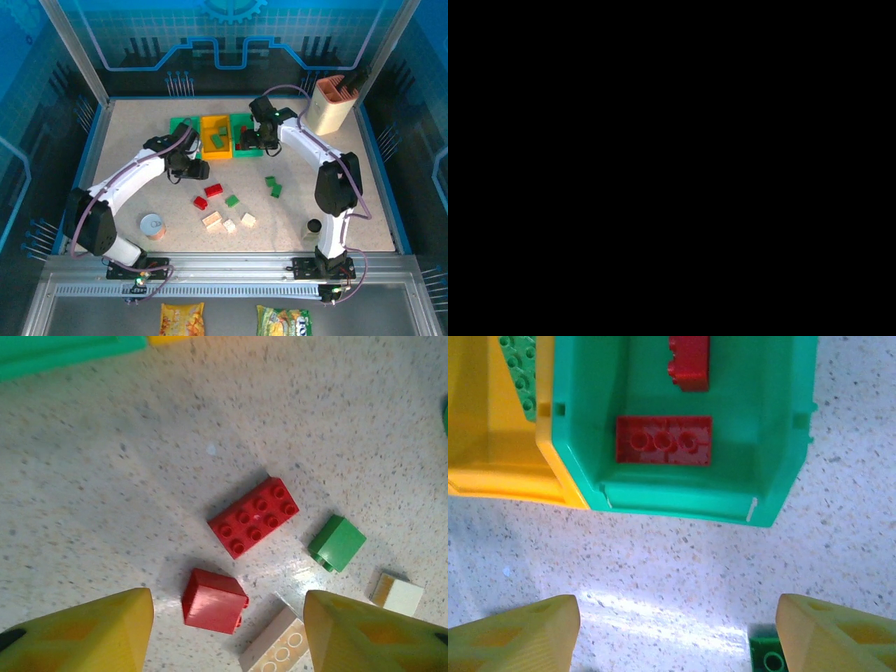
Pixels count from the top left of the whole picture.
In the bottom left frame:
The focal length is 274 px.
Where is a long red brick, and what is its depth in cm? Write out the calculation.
Pixel: (253, 516)
Opposite edges: (220, 541), (287, 491)
Size in pixels = √((287 − 220)² + (541 − 491)²) = 84 px
Real size ≈ 6.2 cm
Depth = focal length × real size ÷ size in pixels = 274 × 6.2 ÷ 84 = 20.2 cm
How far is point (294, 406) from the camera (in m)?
0.217
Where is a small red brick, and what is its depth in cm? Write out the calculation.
Pixel: (213, 601)
Opposite edges: (183, 594), (242, 610)
Size in pixels = √((242 − 183)² + (610 − 594)²) = 61 px
Real size ≈ 4.7 cm
Depth = focal length × real size ÷ size in pixels = 274 × 4.7 ÷ 61 = 21.1 cm
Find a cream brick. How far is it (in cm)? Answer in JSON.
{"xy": [276, 653], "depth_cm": 22.3}
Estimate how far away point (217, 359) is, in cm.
19.8
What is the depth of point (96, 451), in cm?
19.0
